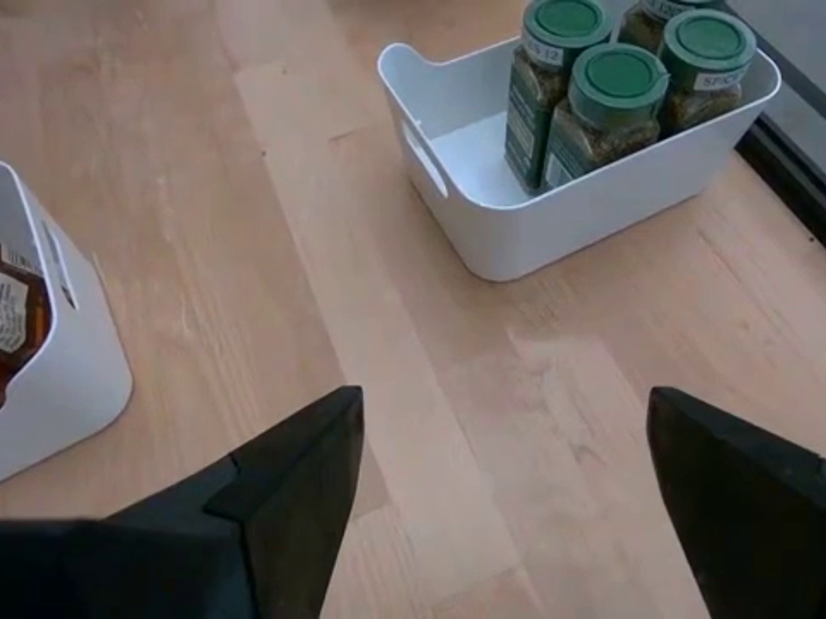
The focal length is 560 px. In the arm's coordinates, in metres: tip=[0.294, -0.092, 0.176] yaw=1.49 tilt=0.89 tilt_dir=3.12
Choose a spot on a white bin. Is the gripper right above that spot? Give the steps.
White bin: pixel (69, 387)
Spot straight below the gripper: (501, 542)
Offset right in the picture ≈ -0.197 m
Offset up in the picture ≈ 0.057 m
Picture right, in the arm's axes = (cos(yaw), sin(yaw)) = (cos(1.49), sin(1.49)) = (0.081, 0.997)
Picture up, in the arm's axes = (-sin(yaw), cos(yaw)) = (-0.997, 0.081)
Move = offset right × picture right + offset up × picture up = -0.197 × (0.081, 0.997) + 0.057 × (-0.997, 0.081) = (-0.073, -0.192) m
New position = tip + move = (0.294, -0.092) + (-0.073, -0.192) = (0.221, -0.284) m
Distance to move = √((-0.073)² + (-0.192)²) = 0.205 m
Lined up (within 0.02 m)? 0.205 ≥ 0.02, so no
